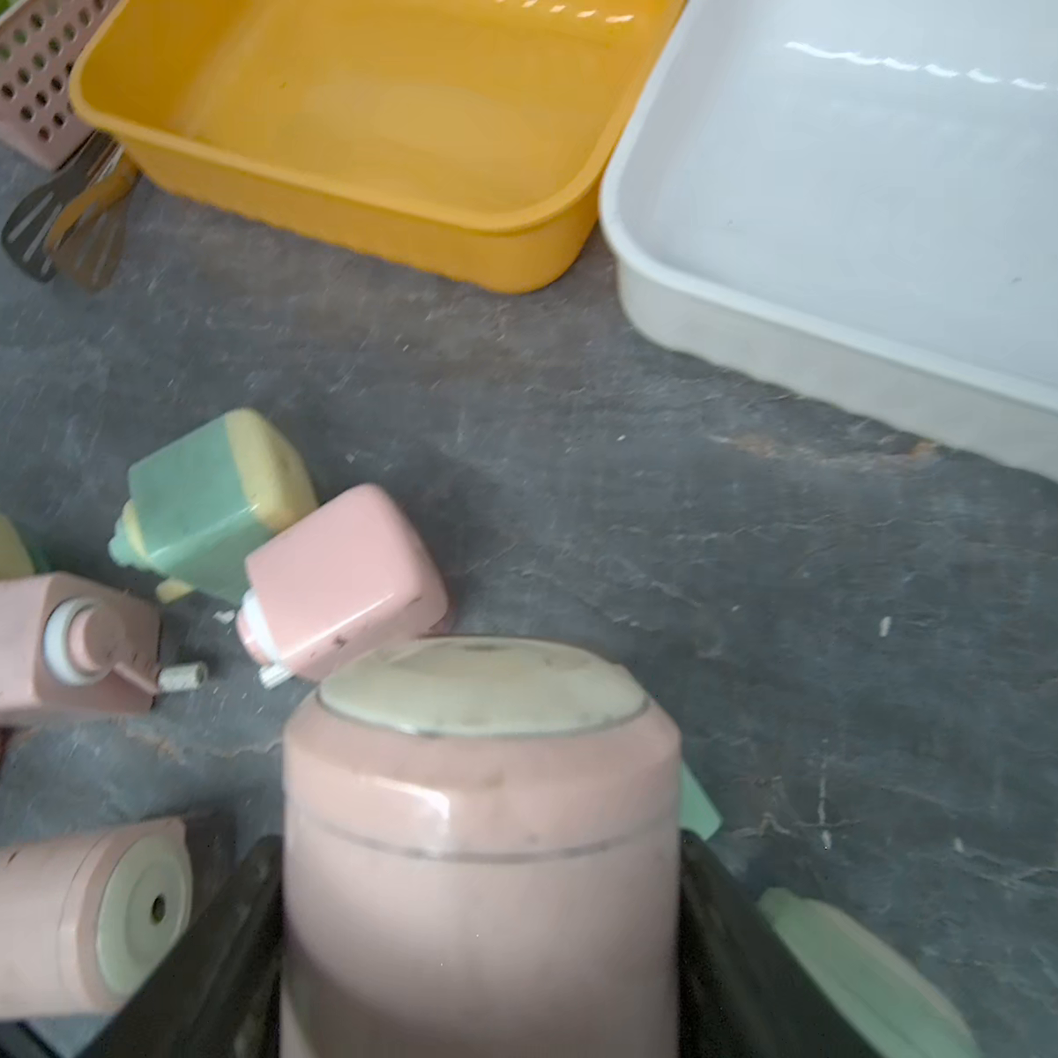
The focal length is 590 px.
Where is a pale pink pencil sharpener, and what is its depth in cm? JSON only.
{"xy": [348, 589], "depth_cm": 22.9}
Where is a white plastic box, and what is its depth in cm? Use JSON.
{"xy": [919, 207], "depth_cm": 31.9}
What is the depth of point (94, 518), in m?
0.35
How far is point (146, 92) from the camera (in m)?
0.42
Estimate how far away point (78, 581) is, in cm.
26.8
